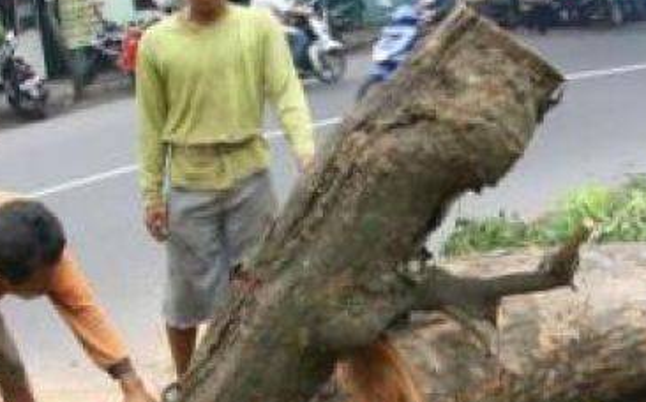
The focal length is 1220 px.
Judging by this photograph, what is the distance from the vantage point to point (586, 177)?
395 inches

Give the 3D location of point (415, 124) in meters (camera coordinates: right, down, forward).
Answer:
(0.28, -0.23, 3.65)

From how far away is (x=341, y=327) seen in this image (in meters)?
3.82

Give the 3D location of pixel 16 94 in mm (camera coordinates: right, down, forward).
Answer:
(-3960, -1379, 16377)

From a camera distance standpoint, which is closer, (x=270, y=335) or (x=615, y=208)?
(x=270, y=335)

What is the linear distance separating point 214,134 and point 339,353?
1401mm

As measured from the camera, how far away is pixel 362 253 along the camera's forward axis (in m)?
3.78

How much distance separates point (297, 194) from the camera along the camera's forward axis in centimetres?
394

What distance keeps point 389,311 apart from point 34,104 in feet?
43.4

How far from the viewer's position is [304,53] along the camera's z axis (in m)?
15.6

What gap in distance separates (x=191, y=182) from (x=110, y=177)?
6.63m

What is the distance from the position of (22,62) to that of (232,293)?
42.7 feet

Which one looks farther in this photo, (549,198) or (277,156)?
(277,156)

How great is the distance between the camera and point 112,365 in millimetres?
4440

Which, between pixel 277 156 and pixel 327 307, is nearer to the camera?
pixel 327 307

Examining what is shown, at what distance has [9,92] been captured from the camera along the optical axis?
1648 centimetres

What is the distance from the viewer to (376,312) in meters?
3.81

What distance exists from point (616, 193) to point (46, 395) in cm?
381

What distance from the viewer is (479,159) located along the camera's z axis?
361 centimetres

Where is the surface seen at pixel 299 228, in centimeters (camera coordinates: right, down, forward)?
(-7, 9, 389)

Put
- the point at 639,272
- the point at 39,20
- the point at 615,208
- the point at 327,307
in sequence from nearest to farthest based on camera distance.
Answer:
the point at 327,307 < the point at 639,272 < the point at 615,208 < the point at 39,20

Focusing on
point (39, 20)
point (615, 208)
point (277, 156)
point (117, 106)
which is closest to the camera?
point (615, 208)

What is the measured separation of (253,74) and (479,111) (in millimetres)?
1611
